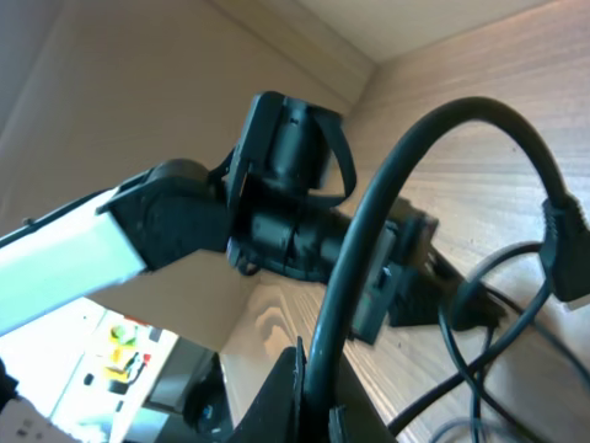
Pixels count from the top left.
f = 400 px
Question: For this image, determine the depth of the surface at (245, 215). (Unit: centimeters) Tell me briefly.
Answer: The surface at (245, 215) sits 29.9 cm from the camera.

Question: Say how much deeper the surface at (10, 137) sits than the surface at (562, 366). (Unit: centimeters) Use a full sentence.
Answer: Along the optical axis, the surface at (10, 137) is offset behind the surface at (562, 366) by 51.8 cm.

Question: Nearer to camera: the surface at (328, 362), or the surface at (298, 42)? Use a full sentence.
Answer: Of the surface at (328, 362) and the surface at (298, 42), the one in front from the camera's view is the surface at (328, 362).

Question: does the surface at (299, 277) sit closer to the lens than the surface at (414, 383) does
Answer: yes

Question: From the surface at (562, 366), how far is the surface at (414, 383)? (Unit: centimeters) Use a full sentence.
Answer: Going straight from the surface at (562, 366) to the surface at (414, 383) covers 15.1 cm.

Question: Taking depth into account, what's the distance between the surface at (298, 42) and the surface at (245, 215)? (Unit: centimeters) Use a full sentence.
Answer: Between the surface at (298, 42) and the surface at (245, 215), the distance is 71.3 cm.

